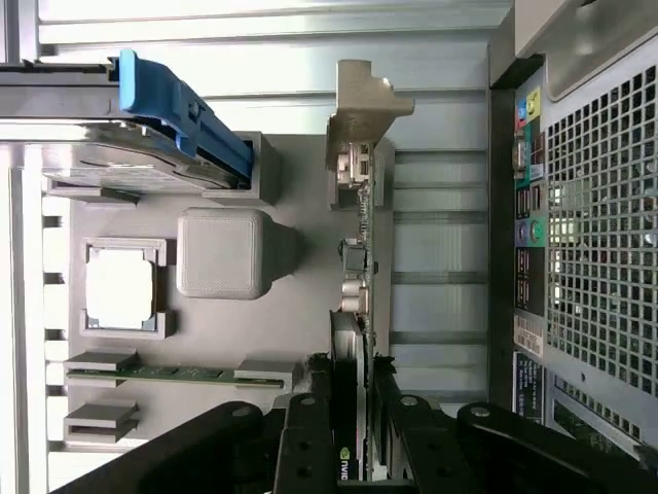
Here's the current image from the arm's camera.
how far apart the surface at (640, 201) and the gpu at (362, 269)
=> 9.7 cm
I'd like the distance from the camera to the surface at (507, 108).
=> 24.0 cm
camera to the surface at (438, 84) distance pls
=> 26.0 cm
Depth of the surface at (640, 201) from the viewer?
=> 13.6 cm
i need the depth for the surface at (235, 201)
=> 23.8 cm
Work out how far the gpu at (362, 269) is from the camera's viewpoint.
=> 15.0 cm
